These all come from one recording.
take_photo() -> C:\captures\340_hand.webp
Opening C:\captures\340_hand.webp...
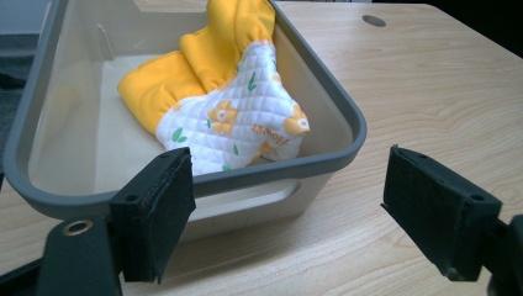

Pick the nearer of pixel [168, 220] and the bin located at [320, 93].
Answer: pixel [168, 220]
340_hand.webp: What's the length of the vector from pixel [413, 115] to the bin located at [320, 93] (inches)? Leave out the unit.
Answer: 7.8
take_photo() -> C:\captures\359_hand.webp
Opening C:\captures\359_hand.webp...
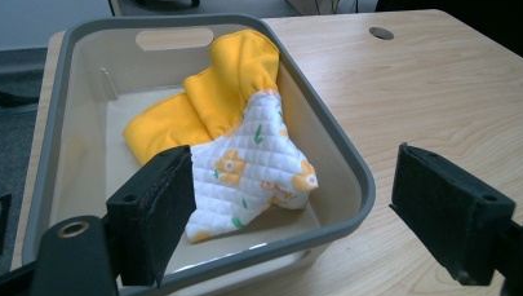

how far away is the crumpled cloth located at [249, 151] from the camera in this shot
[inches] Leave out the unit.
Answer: 8.9
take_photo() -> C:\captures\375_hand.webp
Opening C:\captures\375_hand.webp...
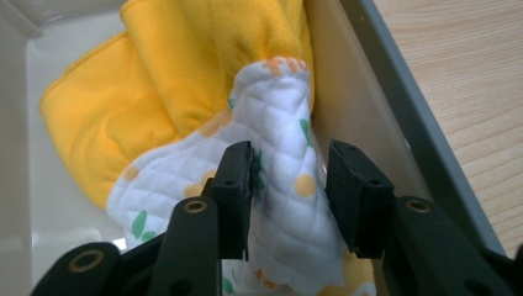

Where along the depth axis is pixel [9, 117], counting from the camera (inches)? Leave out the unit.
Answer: 6.2
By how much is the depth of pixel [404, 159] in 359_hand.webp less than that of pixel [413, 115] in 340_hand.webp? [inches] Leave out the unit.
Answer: 9.9
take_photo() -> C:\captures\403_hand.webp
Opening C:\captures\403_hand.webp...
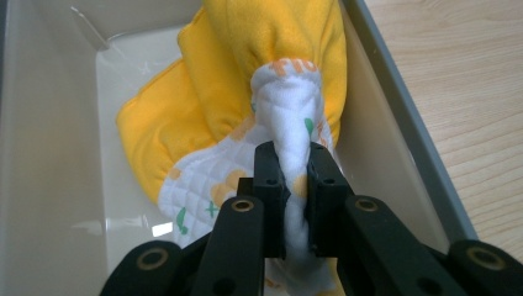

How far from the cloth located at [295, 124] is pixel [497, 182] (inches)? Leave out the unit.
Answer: 8.3
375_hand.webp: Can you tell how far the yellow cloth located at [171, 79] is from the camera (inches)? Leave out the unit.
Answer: 5.1
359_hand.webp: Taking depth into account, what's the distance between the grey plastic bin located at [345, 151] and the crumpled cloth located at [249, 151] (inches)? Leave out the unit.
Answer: 2.9
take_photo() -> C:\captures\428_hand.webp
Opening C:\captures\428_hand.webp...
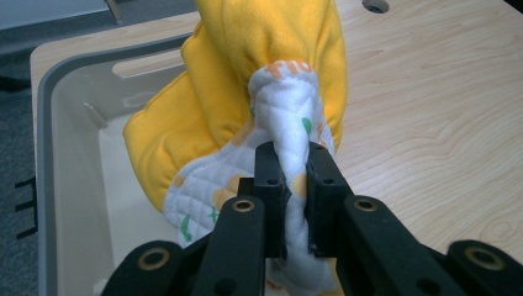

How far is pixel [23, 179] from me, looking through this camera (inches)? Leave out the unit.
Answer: 36.5
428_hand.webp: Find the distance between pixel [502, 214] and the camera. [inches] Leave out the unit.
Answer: 11.6
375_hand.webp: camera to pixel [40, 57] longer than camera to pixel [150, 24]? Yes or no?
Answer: Yes
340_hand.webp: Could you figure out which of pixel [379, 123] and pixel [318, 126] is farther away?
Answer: pixel [379, 123]
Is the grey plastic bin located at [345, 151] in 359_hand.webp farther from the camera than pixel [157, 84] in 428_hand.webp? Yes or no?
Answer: No
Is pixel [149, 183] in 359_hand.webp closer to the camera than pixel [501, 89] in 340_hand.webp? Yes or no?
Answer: Yes
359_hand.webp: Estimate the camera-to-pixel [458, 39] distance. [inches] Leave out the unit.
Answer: 21.9
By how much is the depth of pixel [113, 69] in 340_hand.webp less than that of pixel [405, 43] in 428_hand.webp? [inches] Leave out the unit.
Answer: 5.0
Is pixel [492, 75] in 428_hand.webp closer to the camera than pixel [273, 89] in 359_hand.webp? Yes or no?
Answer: No
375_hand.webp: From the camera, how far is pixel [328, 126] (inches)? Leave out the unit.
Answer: 5.4
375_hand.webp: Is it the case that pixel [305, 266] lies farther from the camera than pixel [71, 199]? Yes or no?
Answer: No
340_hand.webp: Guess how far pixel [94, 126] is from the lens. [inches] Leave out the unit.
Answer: 9.3
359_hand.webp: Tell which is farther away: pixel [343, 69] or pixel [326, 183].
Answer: pixel [343, 69]
